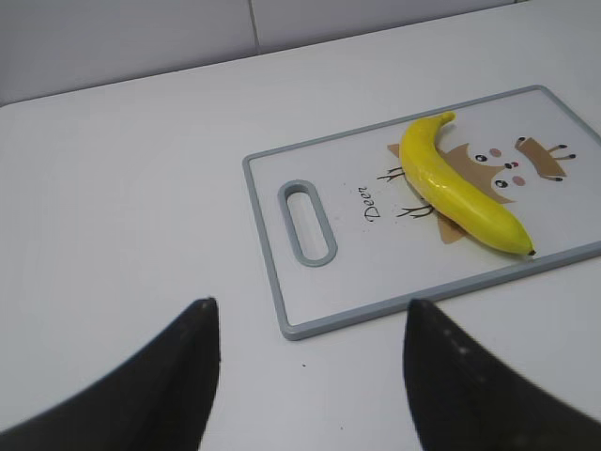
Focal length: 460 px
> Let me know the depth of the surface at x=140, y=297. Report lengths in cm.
41.8 centimetres
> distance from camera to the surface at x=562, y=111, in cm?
51.7 centimetres
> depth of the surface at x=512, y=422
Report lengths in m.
0.067 metres
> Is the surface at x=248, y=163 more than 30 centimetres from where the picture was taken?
yep
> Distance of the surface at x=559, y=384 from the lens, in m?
0.335 metres
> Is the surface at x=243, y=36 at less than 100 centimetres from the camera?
yep
